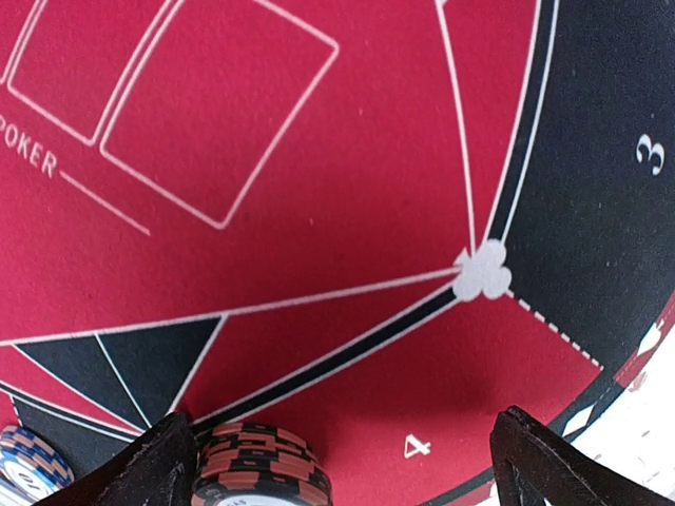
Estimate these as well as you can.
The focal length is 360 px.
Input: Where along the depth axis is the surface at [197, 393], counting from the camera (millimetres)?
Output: 89 millimetres.
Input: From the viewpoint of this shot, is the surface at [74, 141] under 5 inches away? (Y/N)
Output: Y.
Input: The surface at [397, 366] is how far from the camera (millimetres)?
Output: 89 millimetres.
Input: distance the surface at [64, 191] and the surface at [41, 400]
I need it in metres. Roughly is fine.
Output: 0.08 metres.
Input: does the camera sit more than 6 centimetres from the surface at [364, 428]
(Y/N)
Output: Y.
